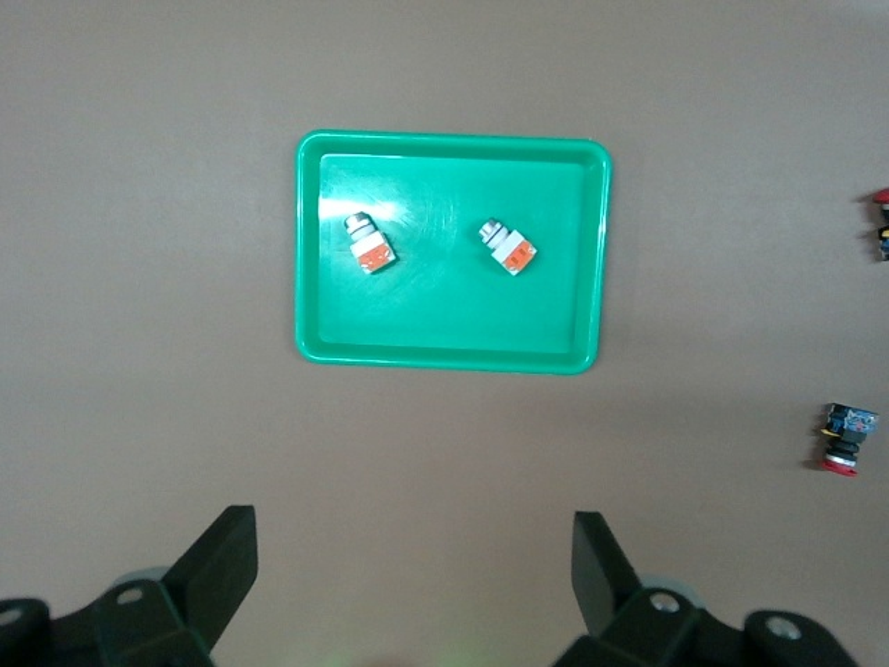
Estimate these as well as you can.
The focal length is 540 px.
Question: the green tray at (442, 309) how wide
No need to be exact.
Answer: Roughly 0.34 m

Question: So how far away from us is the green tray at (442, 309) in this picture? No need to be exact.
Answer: Roughly 0.62 m

